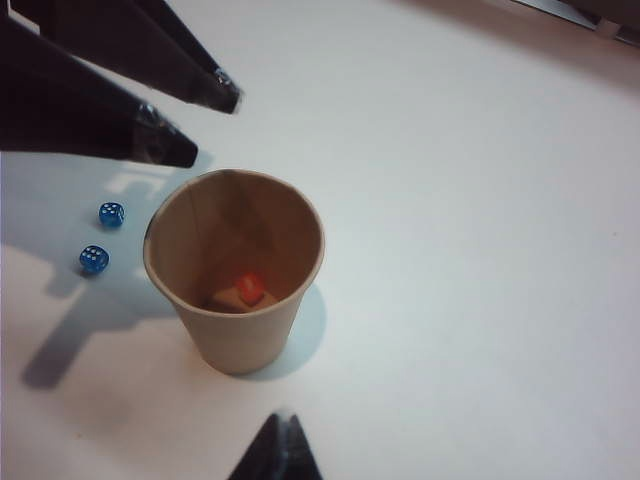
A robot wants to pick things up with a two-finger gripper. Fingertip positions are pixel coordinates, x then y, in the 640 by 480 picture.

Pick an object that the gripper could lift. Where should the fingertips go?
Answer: [[136, 272], [332, 261]]

